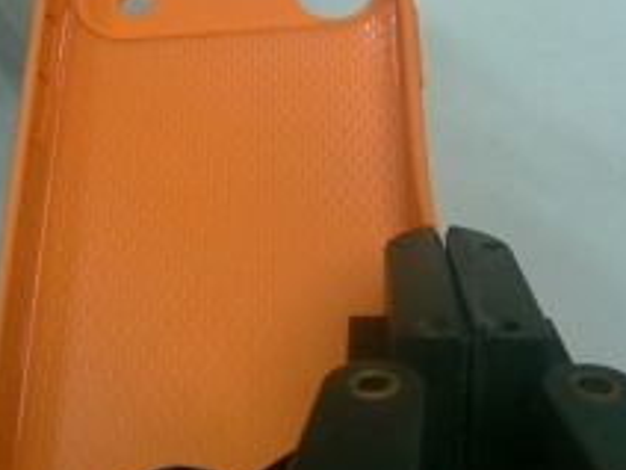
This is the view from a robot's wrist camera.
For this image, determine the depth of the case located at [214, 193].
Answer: 11.4 cm
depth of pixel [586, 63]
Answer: 28.0 cm
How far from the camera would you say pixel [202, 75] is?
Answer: 12.5 cm
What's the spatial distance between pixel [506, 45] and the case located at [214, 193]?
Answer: 22.3 cm
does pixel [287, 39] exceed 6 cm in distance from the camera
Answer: Yep
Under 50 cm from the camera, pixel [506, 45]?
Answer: Yep
